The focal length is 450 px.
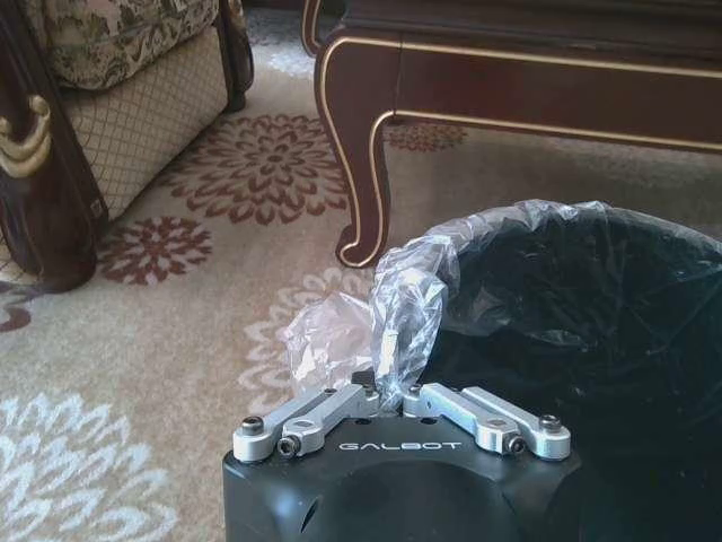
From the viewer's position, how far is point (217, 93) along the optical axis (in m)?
1.236

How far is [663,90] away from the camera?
0.585 m

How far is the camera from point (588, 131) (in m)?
0.633

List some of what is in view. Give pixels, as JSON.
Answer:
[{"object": "liner", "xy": [395, 305]}, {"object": "bin", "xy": [575, 329]}]

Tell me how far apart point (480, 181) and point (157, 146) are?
0.780 meters

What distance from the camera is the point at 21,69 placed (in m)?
0.614

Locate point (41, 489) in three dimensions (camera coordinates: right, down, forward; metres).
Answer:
(-0.395, 0.258, 0.539)

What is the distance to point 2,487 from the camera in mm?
541

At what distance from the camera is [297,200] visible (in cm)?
104.5

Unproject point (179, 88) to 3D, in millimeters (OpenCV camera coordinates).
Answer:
(-435, -446, 1040)

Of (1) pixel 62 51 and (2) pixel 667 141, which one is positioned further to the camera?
(1) pixel 62 51

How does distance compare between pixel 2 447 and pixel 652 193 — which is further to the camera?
pixel 652 193

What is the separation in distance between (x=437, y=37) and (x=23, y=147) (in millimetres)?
596

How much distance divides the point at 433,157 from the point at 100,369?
0.946 m

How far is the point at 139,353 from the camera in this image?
2.284 feet

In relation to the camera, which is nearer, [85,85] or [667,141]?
[667,141]

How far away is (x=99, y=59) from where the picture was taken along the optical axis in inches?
28.58

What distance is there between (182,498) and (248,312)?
315 millimetres
